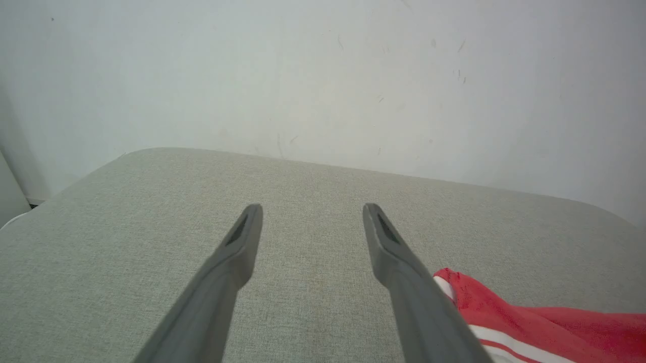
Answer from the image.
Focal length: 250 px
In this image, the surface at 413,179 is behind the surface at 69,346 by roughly 30 cm.
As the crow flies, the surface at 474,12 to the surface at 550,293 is 52 cm.
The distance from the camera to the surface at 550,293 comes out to 26 cm.
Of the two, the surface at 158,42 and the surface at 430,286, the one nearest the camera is the surface at 430,286.
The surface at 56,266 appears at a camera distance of 23 cm.
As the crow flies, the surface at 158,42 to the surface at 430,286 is 68 cm.
